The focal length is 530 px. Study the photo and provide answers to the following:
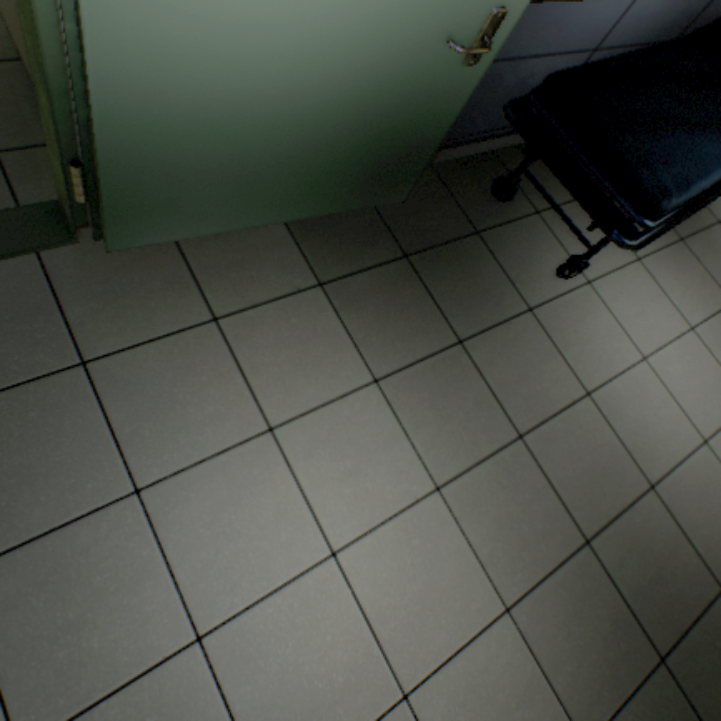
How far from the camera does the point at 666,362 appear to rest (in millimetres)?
2927

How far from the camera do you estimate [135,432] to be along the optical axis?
1.86 meters

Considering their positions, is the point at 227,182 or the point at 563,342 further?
the point at 563,342

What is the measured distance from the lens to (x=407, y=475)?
7.03 feet

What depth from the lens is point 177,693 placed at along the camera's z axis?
5.32ft

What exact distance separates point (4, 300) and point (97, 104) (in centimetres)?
86

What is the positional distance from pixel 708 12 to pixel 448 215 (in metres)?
2.03

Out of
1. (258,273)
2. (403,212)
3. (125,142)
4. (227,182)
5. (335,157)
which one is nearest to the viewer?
(125,142)

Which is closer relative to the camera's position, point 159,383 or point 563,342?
point 159,383

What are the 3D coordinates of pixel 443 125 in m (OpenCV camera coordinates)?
(0.36, -1.01, 2.23)

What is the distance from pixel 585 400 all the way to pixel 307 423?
140cm

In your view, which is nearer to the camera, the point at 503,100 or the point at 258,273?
the point at 258,273

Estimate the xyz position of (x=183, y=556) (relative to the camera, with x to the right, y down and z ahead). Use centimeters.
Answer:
(-58, 63, 176)

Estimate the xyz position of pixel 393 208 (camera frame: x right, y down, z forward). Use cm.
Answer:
(17, -79, 270)

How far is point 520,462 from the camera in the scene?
2350 mm

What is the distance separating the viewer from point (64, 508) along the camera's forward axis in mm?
1701

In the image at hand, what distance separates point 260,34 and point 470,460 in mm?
1733

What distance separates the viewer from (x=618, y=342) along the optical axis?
2.86 metres

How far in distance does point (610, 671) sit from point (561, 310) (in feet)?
5.30

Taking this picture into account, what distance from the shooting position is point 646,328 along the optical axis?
2.98 metres

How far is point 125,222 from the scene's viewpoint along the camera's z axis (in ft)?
6.34

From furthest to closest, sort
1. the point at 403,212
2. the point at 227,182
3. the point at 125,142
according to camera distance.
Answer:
the point at 403,212 → the point at 227,182 → the point at 125,142

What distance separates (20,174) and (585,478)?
2718 mm
